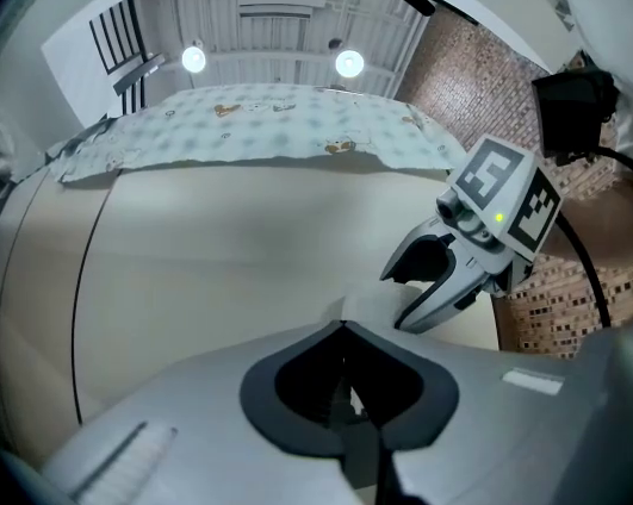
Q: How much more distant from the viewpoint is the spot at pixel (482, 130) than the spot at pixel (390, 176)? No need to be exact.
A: 96cm
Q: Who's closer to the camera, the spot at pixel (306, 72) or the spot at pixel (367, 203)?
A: the spot at pixel (367, 203)
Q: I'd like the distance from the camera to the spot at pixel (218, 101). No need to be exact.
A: 41cm
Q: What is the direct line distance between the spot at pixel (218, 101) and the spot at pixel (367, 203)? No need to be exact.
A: 55cm
